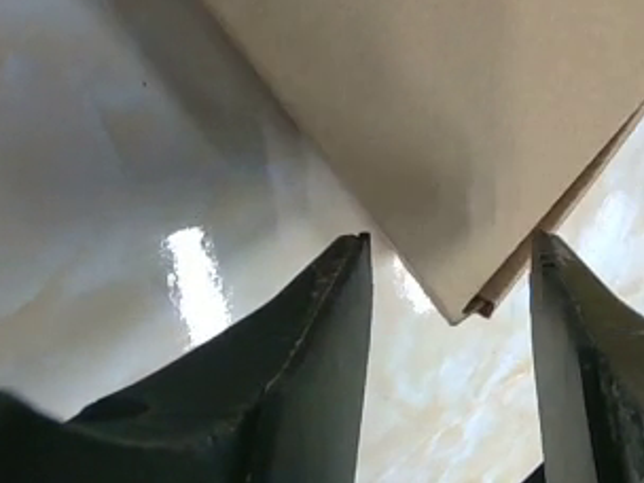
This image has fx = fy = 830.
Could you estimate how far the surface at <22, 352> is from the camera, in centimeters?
13.7cm
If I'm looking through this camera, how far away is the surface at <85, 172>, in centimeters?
12.8cm
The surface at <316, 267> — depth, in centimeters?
12.7cm
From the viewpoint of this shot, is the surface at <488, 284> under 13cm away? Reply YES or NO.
NO
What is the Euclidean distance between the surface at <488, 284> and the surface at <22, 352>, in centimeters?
8.6cm
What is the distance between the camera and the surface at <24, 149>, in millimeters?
120mm
